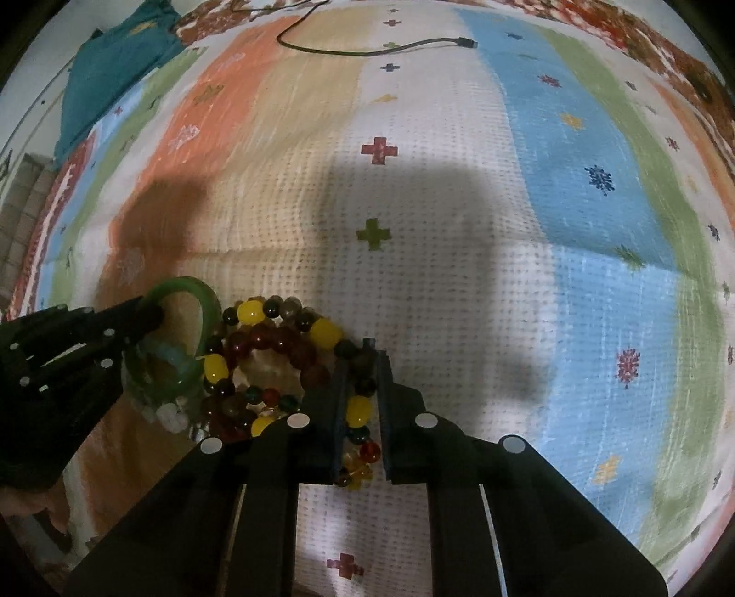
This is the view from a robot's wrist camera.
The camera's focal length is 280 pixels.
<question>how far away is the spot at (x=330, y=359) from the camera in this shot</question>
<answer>Estimated at 12.4 centimeters.</answer>
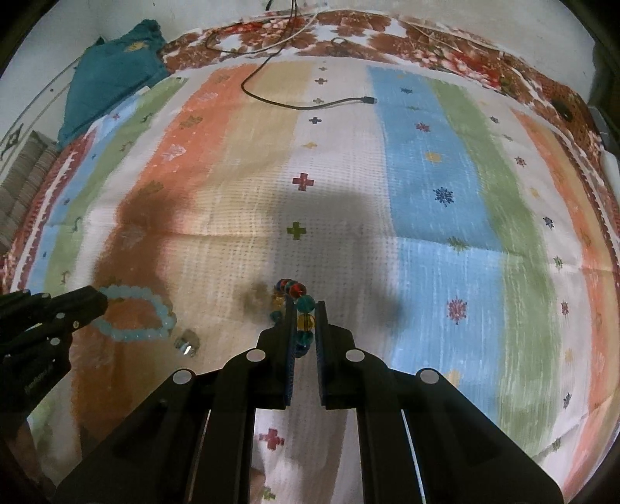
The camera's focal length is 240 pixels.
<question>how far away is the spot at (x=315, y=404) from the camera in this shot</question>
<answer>Estimated at 14.5 centimeters.</answer>
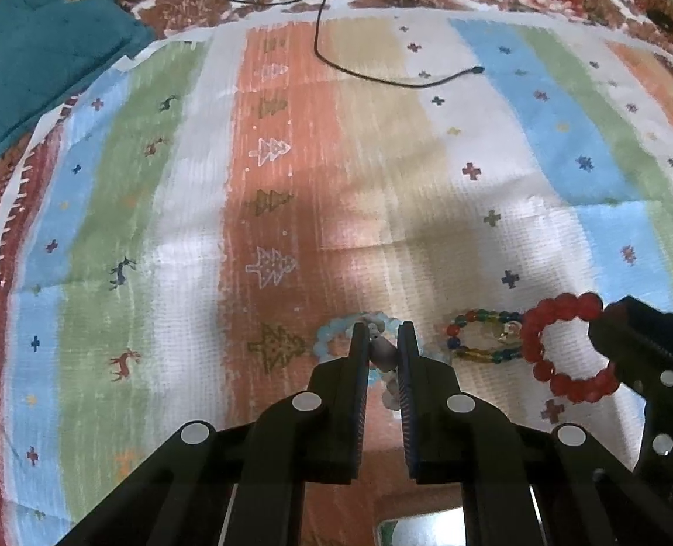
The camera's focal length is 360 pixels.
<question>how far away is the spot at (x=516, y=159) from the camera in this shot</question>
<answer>Estimated at 31.5 centimeters.</answer>
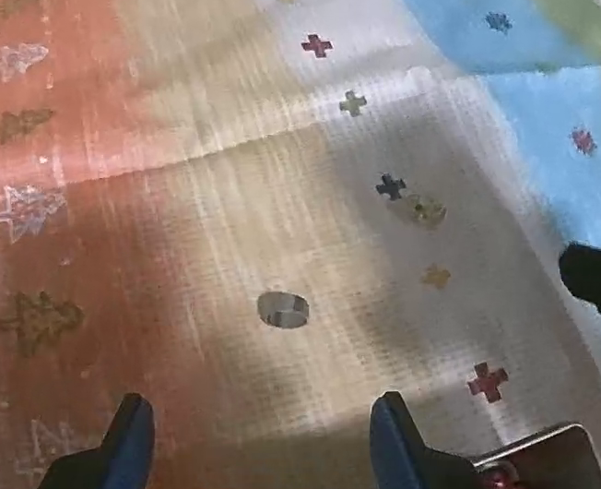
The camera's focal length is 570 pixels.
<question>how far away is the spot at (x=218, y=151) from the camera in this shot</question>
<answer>Estimated at 30.0 centimeters.</answer>
